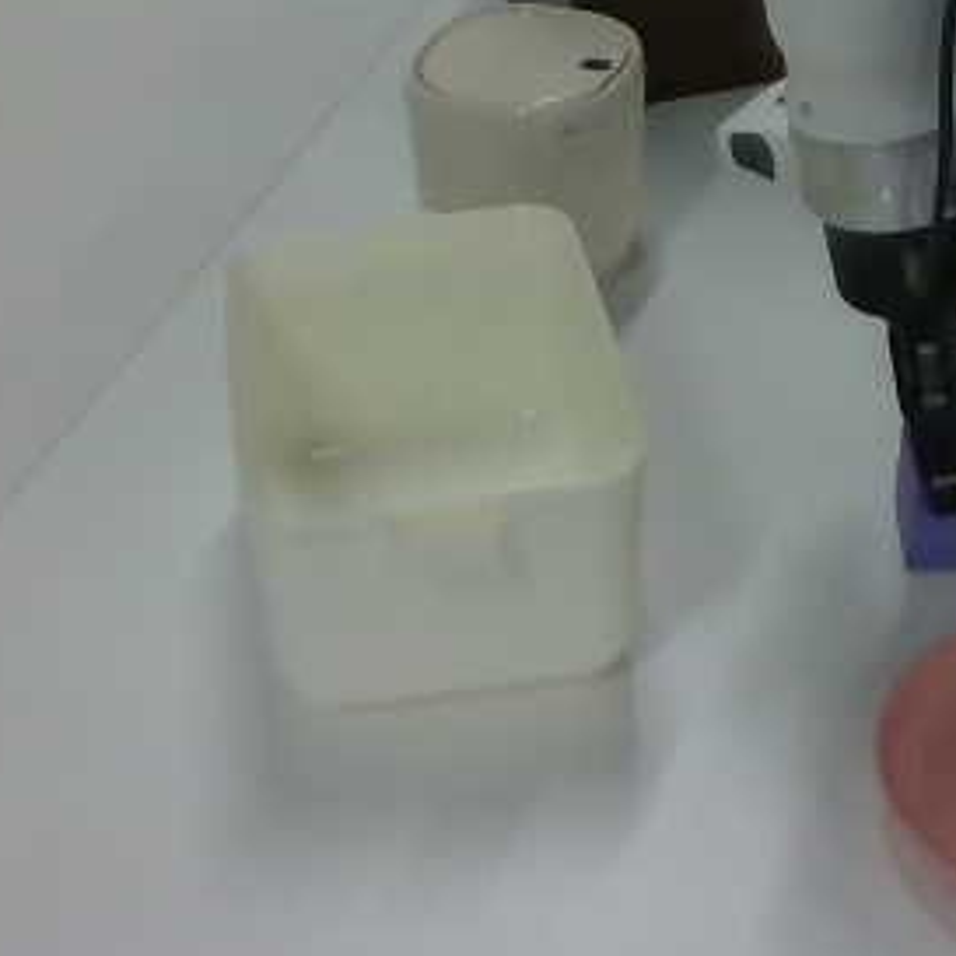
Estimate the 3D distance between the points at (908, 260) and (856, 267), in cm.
2.5
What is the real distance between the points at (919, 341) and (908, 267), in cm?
4.1
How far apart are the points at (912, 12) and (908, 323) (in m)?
0.161
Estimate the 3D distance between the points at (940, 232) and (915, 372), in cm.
7.1
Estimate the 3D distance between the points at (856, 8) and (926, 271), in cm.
14.0
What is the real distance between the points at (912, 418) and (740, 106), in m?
0.164
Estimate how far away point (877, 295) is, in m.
0.959
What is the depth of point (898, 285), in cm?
95.0
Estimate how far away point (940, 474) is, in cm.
99.2
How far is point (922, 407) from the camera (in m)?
0.956
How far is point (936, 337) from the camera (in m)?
0.965
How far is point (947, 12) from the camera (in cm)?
86.9
